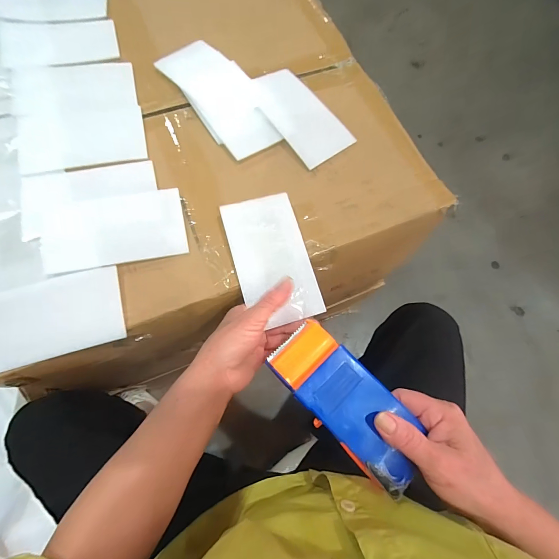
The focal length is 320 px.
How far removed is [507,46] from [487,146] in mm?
844

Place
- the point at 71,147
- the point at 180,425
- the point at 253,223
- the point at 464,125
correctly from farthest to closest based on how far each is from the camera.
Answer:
the point at 464,125
the point at 71,147
the point at 253,223
the point at 180,425

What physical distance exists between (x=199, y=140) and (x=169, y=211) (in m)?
0.11

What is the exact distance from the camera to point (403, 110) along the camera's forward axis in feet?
3.75

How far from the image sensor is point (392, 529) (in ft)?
0.76

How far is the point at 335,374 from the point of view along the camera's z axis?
0.892 feet

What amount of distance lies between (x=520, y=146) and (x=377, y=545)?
1.28m

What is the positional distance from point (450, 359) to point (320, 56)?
485 mm

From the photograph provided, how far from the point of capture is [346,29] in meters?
1.40

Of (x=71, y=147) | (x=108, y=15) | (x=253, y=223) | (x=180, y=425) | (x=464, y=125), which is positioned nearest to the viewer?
(x=180, y=425)

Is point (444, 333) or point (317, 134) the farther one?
point (444, 333)

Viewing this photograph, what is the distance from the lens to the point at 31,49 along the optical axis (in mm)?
426

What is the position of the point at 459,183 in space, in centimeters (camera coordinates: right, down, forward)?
(65.5, -35.0, 116.9)

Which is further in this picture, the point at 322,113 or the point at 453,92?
the point at 453,92

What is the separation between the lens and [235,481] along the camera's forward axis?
1.394 feet

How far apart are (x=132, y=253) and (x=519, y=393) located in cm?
97.3

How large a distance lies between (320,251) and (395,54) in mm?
1415

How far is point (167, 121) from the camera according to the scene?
1.368ft

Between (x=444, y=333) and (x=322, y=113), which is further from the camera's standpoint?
(x=444, y=333)

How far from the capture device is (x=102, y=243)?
13.85 inches

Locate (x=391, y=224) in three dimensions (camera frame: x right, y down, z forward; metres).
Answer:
(0.130, -0.064, 0.374)

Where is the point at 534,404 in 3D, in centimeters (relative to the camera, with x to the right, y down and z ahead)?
(64.7, 31.8, 81.6)

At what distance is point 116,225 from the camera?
36.0cm
